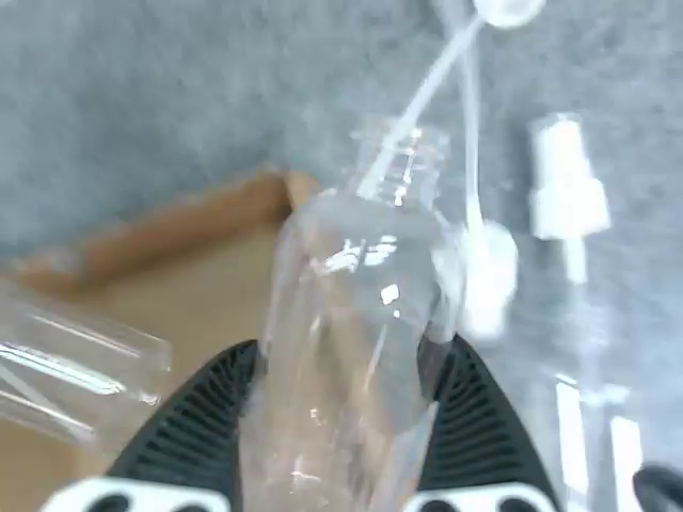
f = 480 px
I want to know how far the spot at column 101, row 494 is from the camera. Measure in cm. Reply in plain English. About 7.2 cm.
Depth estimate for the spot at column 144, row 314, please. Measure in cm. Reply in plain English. Roughly 20.7 cm from the viewpoint.
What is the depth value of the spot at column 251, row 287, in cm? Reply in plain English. Maybe 19.7 cm.
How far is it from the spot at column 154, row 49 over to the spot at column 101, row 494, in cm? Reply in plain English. Best guess: 19.3 cm.
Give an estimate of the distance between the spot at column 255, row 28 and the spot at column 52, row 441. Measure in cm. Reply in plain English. roughly 20.0 cm
